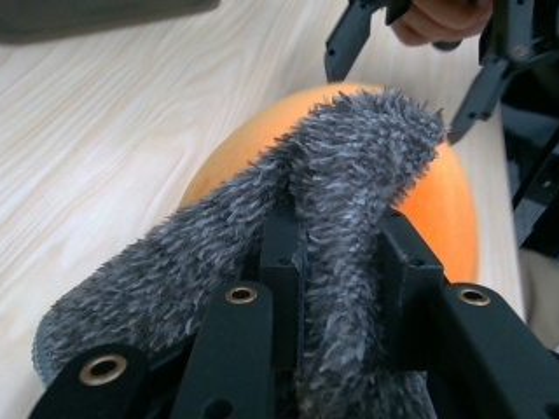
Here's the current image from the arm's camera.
Do you think the point at (88, 395) or the grey cloth near (341, 175) is closer to the camera? The point at (88, 395).
Does the point at (240, 28) or the point at (339, 362) sit farther from the camera? The point at (240, 28).
Say the depth of the point at (259, 102). Around 28.6 centimetres.
Depth of the point at (2, 82) from the viewer? Around 25.4 centimetres.
I'm wondering how far the point at (498, 30) is from the grey cloth near (341, 175). Around 13.2 centimetres.
Need depth of the point at (498, 30) from the camera. Around 16.5 centimetres.
The point at (88, 395) to the point at (35, 173), how far? Around 20.4 centimetres.
Where along the depth axis is the point at (35, 173), counting from the camera? Around 21.9 centimetres.
